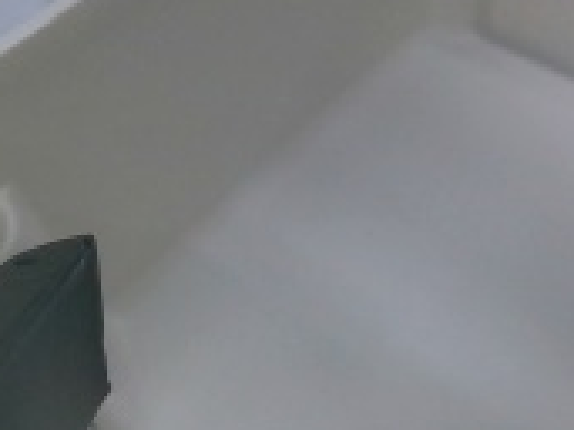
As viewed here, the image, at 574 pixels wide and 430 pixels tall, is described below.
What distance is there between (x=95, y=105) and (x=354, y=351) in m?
0.084

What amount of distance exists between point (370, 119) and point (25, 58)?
4.47 inches

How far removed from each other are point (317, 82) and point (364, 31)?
2.2 cm

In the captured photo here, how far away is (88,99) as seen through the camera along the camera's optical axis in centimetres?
15.2

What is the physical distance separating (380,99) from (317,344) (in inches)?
3.35

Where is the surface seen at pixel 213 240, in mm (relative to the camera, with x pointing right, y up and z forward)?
(-20, -7, 201)

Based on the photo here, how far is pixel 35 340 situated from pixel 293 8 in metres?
0.134

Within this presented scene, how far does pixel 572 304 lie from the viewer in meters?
0.181

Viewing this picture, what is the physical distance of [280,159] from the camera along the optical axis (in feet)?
0.702

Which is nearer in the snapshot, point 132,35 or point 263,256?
point 132,35

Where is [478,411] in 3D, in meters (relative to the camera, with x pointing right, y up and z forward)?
(0.044, -0.046, 0.167)

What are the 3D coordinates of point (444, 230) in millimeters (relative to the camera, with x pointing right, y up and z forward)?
(43, -4, 197)

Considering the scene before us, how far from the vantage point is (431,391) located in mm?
171

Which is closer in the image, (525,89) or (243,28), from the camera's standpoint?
(243,28)

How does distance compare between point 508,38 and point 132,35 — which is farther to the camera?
point 508,38

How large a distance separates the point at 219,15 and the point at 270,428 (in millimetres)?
96

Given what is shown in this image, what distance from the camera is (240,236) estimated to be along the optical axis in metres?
0.201

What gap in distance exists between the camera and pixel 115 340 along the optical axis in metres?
0.186

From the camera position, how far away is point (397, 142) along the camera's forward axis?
0.710 feet

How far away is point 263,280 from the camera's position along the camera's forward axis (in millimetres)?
193

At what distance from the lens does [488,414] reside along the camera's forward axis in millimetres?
167
